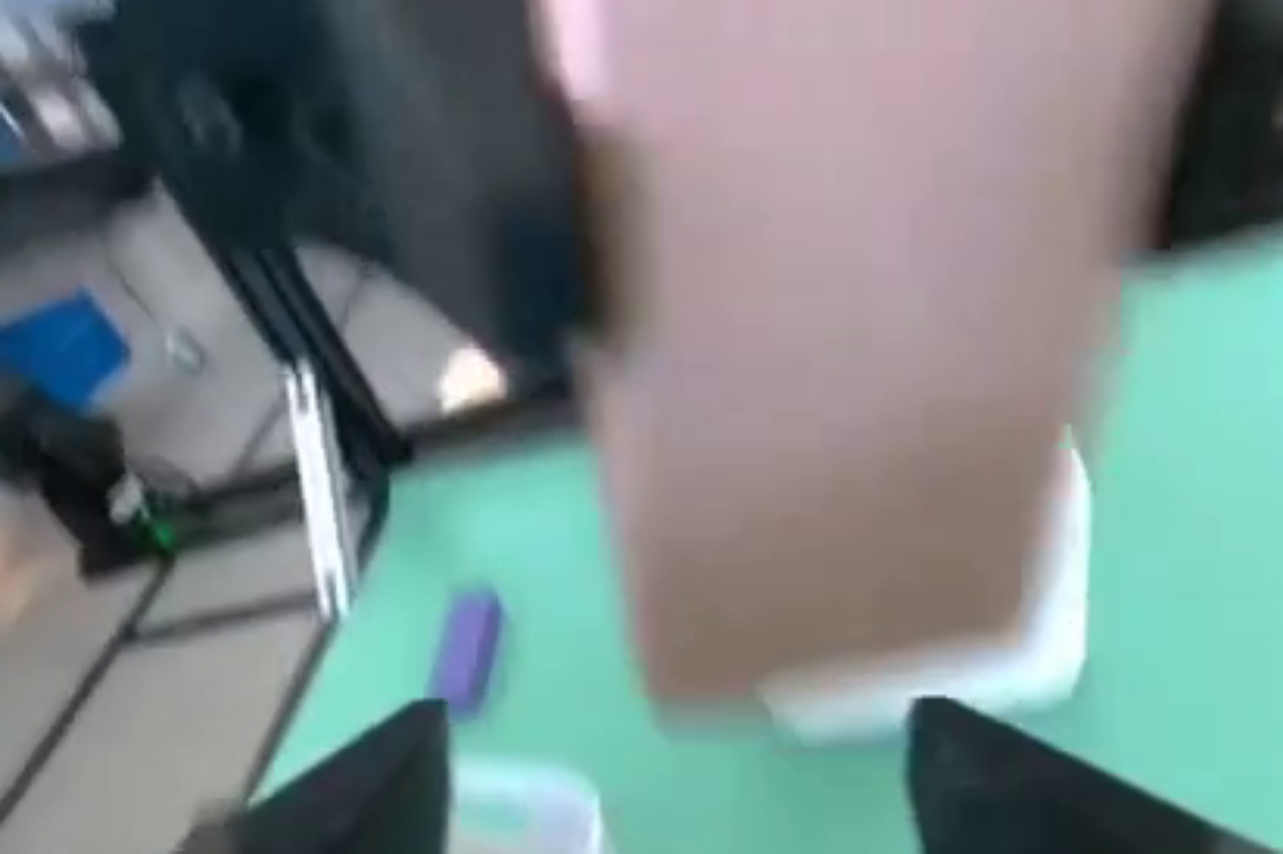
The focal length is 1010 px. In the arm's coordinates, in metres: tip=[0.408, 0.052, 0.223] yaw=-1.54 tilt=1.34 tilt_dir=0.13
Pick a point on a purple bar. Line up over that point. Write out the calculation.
Purple bar: pixel (471, 634)
Where the gripper would land: (676, 737)
Gap right in the picture: about -0.154 m
Gap up in the picture: about 0.311 m
Picture right, in the arm's axes = (cos(yaw), sin(yaw)) = (cos(-1.54), sin(-1.54)) = (0.031, -1.000)
Picture up, in the arm's axes = (-sin(yaw), cos(yaw)) = (1.000, 0.031)
Move = gap right * picture right + gap up * picture up = -0.154 * (0.031, -1.000) + 0.311 * (1.000, 0.031) = (0.306, 0.164) m
Target = tip + move = (0.408, 0.052) + (0.306, 0.164) = (0.714, 0.216) m
Length of the move = sqrt(0.306^2 + 0.164^2) = 0.347 m
Lined up before moving (within 0.02 m)? 0.347 >= 0.02, so no
